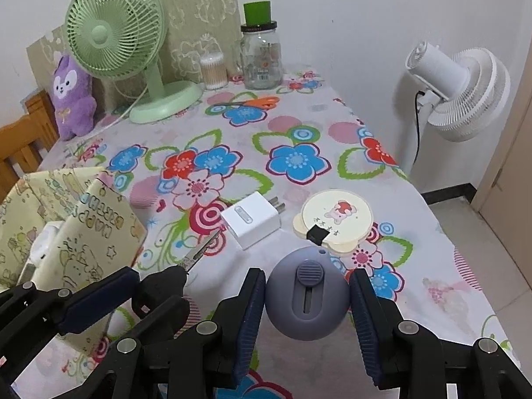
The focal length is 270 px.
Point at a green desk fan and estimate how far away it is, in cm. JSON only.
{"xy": [114, 20], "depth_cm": 26.3}
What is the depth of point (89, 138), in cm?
44.3
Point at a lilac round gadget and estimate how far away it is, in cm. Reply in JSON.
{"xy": [307, 292], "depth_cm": 11.4}
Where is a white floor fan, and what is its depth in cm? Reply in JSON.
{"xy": [468, 86], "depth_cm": 53.4}
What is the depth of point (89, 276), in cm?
17.0
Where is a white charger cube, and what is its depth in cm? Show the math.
Pixel: (251, 219)
Opposite edges: (230, 232), (272, 205)
Size in the image = sqrt((272 - 230)^2 + (232 - 205)^2) = 50 px
Real size: about 4.7 cm
Depth = focal length * real size / size in the image = 270 * 4.7 / 50 = 25.4 cm
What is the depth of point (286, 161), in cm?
34.2
